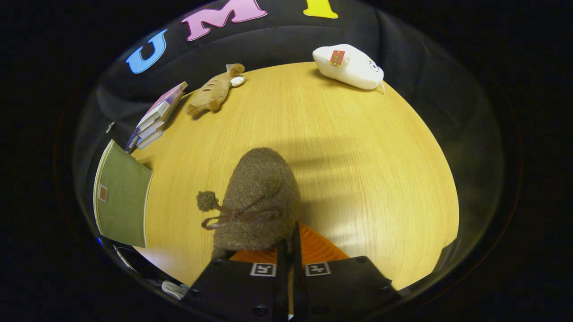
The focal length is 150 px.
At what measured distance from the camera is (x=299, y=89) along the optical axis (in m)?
0.333

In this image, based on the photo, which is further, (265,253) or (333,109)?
(333,109)

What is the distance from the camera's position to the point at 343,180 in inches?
7.43

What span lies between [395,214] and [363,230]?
5.2 cm

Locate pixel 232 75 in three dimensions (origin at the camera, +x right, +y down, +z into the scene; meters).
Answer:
(-0.190, -0.346, 0.366)

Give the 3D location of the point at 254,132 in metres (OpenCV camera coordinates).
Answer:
(-0.068, -0.075, 0.268)

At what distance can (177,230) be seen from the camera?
0.183m

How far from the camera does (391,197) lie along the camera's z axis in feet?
0.529

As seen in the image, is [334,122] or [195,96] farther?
[195,96]

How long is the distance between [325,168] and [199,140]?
28.7 cm

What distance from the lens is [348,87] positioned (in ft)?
1.028

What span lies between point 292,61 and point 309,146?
0.586m

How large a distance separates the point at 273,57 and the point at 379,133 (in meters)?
0.601

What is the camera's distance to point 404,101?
26.3 centimetres

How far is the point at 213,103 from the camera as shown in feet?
1.040

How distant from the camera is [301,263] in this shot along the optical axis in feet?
0.241

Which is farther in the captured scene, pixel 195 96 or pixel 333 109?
pixel 195 96
